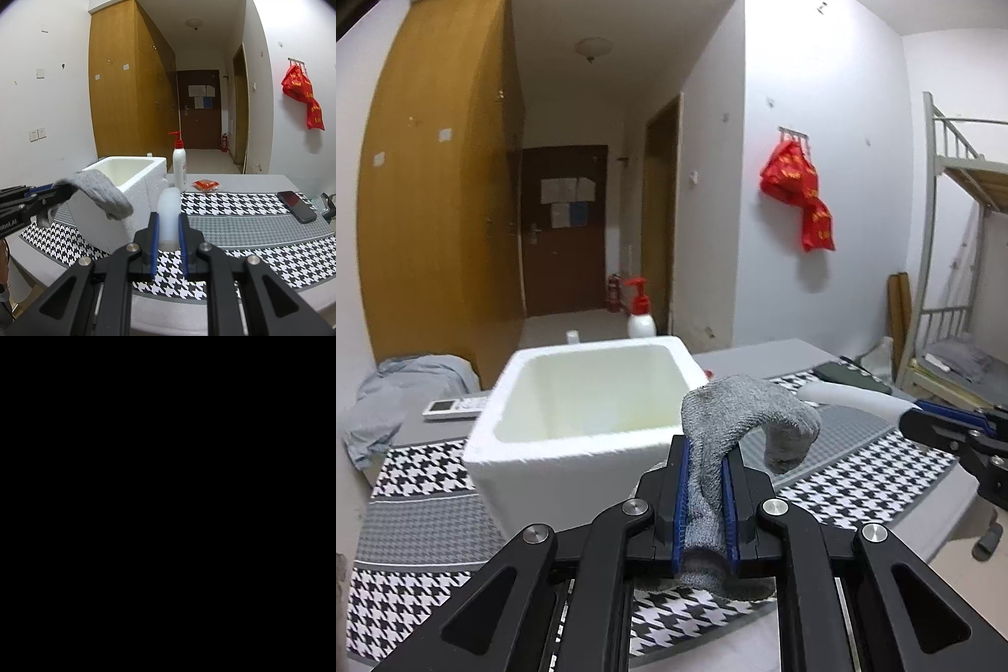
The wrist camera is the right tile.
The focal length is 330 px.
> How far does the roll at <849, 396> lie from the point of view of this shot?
The depth is 18.3 cm.
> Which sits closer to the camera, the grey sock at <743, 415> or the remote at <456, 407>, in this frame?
The grey sock, I think.
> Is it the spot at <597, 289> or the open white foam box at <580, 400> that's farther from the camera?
The farther one is the spot at <597, 289>.
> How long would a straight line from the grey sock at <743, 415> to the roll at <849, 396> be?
About 11.1 cm.
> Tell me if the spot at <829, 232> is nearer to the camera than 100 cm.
no
